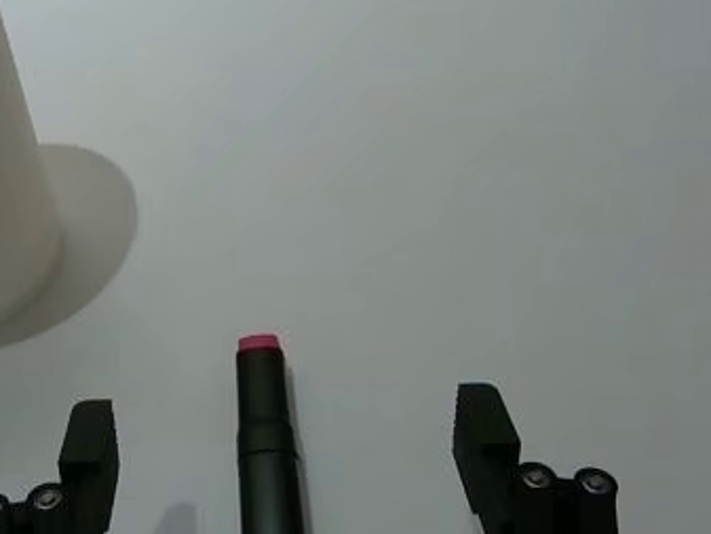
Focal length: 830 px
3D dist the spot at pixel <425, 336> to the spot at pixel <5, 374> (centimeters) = 12.9
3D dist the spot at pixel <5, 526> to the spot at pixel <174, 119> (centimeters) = 20.7
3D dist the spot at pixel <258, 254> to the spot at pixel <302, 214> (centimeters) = 2.2
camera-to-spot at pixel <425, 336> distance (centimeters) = 25.8
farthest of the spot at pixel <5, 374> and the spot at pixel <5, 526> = spot at pixel <5, 374>
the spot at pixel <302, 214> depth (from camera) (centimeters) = 28.8
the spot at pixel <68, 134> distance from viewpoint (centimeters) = 31.7
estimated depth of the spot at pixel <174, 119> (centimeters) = 31.9
